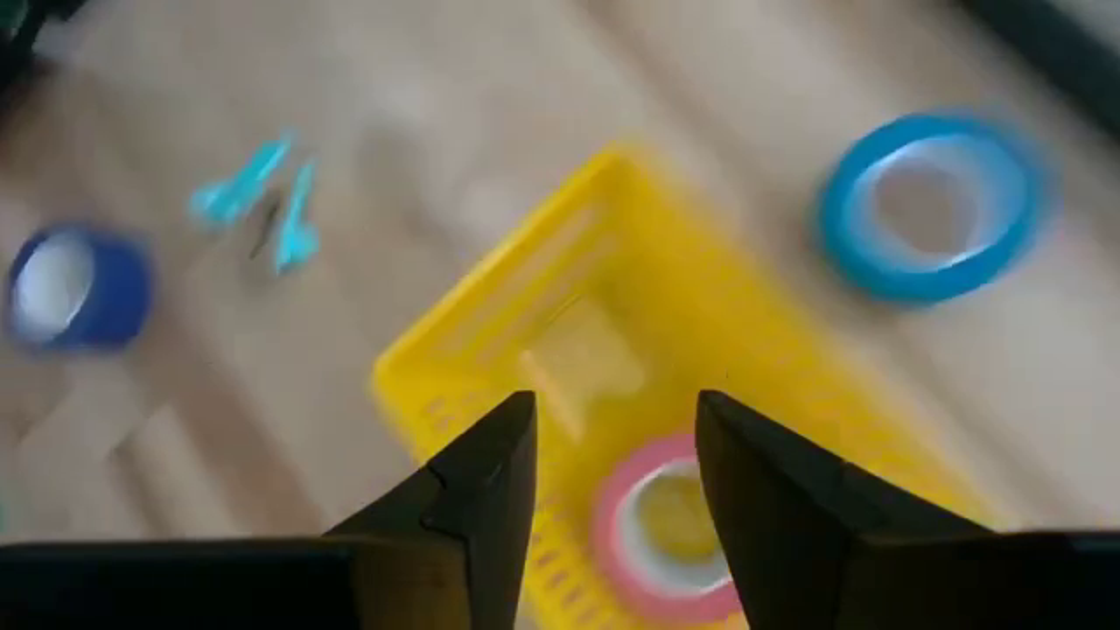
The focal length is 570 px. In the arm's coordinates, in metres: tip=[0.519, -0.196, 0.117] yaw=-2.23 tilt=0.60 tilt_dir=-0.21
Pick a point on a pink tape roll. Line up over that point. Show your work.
Pink tape roll: pixel (686, 594)
Where the gripper would land: (679, 414)
Error right in the picture ≈ 0.003 m
Error up in the picture ≈ -0.059 m
Picture right, in the arm's axes = (cos(yaw), sin(yaw)) = (cos(-2.23), sin(-2.23)) = (-0.612, -0.790)
Picture up, in the arm's axes = (-sin(yaw), cos(yaw)) = (0.790, -0.612)
Move = error right * picture right + error up * picture up = 0.003 * (-0.612, -0.790) + (-0.059) * (0.790, -0.612) = (-0.048, 0.034) m
Goal = tip + move = (0.519, -0.196) + (-0.048, 0.034) = (0.471, -0.162) m
Length of the move = sqrt((-0.048)^2 + 0.034^2) = 0.059 m
Lined up to begin with (within 0.02 m)? 0.059 >= 0.02, so no
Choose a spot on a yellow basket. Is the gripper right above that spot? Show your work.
Yellow basket: pixel (616, 314)
Where the gripper would land: (679, 414)
Error right in the picture ≈ -0.024 m
Error up in the picture ≈ 0.039 m
Picture right, in the arm's axes = (cos(yaw), sin(yaw)) = (cos(-2.23), sin(-2.23)) = (-0.612, -0.790)
Picture up, in the arm's axes = (-sin(yaw), cos(yaw)) = (0.790, -0.612)
Move = error right * picture right + error up * picture up = -0.024 * (-0.612, -0.790) + 0.039 * (0.790, -0.612) = (0.045, -0.005) m
Goal = tip + move = (0.519, -0.196) + (0.045, -0.005) = (0.564, -0.201) m
Length of the move = sqrt(0.045^2 + (-0.005)^2) = 0.045 m
Lined up (within 0.02 m)? 0.045 >= 0.02, so no
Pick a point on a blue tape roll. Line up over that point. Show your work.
Blue tape roll: pixel (947, 140)
Where the gripper would land: (679, 414)
Error right in the picture ≈ 0.093 m
Error up in the picture ≈ 0.091 m
Picture right, in the arm's axes = (cos(yaw), sin(yaw)) = (cos(-2.23), sin(-2.23)) = (-0.612, -0.790)
Picture up, in the arm's axes = (-sin(yaw), cos(yaw)) = (0.790, -0.612)
Move = error right * picture right + error up * picture up = 0.093 * (-0.612, -0.790) + 0.091 * (0.790, -0.612) = (0.015, -0.129) m
Goal = tip + move = (0.519, -0.196) + (0.015, -0.129) = (0.534, -0.325) m
Length of the move = sqrt(0.015^2 + (-0.129)^2) = 0.130 m
Lined up to begin with (within 0.02 m)? 0.130 >= 0.02, so no
